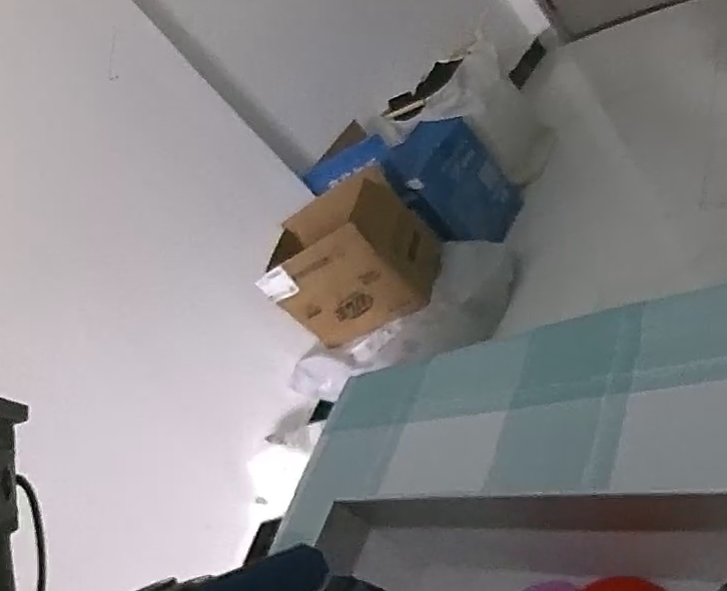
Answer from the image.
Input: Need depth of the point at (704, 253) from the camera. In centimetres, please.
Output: 88.4 cm or so.
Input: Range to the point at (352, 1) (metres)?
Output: Approximately 1.618 m.
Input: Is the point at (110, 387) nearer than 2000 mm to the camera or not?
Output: yes
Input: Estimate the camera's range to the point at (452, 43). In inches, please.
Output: Somewhere near 73.9 in.
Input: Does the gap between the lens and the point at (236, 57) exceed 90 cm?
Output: yes
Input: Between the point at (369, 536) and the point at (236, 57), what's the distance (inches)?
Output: 51.2 in
